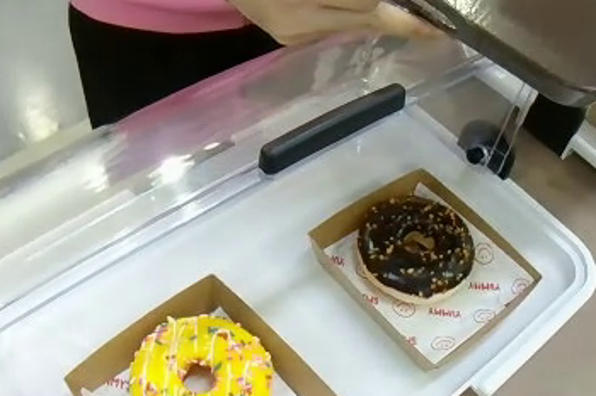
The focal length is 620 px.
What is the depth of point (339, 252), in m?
0.487
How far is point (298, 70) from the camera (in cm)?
34.7
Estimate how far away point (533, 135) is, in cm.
61.5
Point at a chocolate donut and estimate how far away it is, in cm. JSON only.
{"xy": [414, 247], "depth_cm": 47.6}
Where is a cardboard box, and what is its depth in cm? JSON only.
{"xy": [346, 221], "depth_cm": 48.6}
